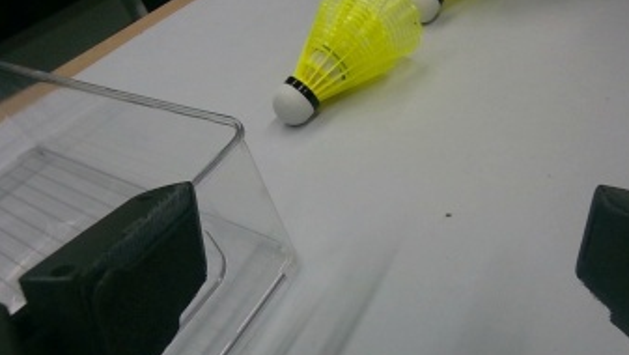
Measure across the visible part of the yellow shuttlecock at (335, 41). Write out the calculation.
True span ≈ 5.1 cm
Opposite edges: (318, 14), (360, 83)
Apparent span = sqrt((360 - 318)^2 + (83 - 14)^2) = 81 px
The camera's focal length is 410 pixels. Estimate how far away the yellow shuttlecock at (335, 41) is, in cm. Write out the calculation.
Distance from the camera = focal length * true span / apparent span = 410 * 5.1 / 81 = 25.8 cm
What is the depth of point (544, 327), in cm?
15.2
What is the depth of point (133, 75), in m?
0.366
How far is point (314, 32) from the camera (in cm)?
26.0
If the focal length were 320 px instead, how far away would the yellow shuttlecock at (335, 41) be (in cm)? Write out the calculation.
Distance from the camera = focal length * true span / apparent span = 320 * 5.1 / 81 = 20.1 cm
